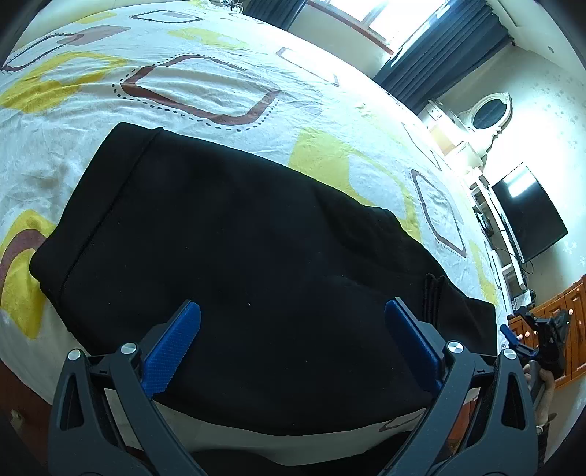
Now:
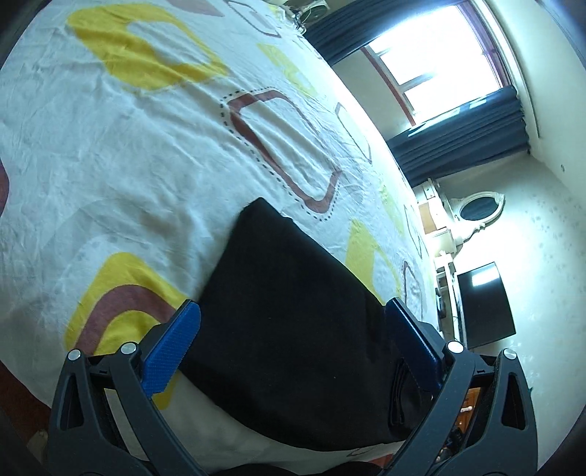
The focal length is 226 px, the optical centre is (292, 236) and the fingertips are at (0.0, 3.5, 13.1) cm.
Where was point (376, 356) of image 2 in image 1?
[372, 276]
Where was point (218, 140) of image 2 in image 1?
[110, 108]
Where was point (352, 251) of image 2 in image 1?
[302, 154]
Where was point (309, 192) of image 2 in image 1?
[221, 111]
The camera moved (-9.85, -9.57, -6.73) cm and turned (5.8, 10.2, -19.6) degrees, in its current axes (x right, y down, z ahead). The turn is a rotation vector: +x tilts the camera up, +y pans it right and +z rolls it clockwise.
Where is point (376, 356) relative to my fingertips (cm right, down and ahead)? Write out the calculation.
Match in image 1: (372, 276)
Lens distortion: too large to triangulate
Depth by eye ≈ 26.4 cm
Right of the camera ≈ 11.6 cm
Down from the camera ≈ 16.6 cm
Offset = (right, down, depth) - fingertips = (11.6, 16.6, 26.4) - (0.0, 3.5, 13.1) = (11.6, 13.1, 13.3) cm
Between the fingers? no
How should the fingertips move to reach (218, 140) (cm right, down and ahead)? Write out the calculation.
Match in image 1: (110, 108)
Lens distortion: too large to triangulate
Depth by eye ≈ 20.5 cm
Right of the camera ≈ -7.5 cm
Down from the camera ≈ -9.7 cm
Offset = (right, down, depth) - fingertips = (-7.5, -9.7, 20.5) - (0.0, 3.5, 13.1) = (-7.5, -13.2, 7.4) cm
Between the fingers? no
